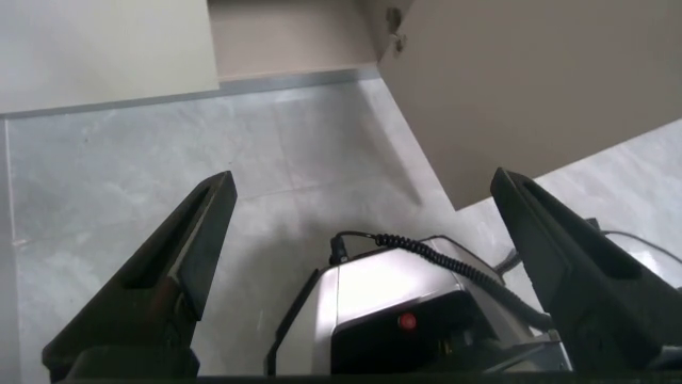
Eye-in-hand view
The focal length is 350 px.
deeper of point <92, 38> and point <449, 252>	point <449, 252>
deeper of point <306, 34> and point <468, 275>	point <306, 34>
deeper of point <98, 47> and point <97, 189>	point <97, 189>
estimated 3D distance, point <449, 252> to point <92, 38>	64.5 cm
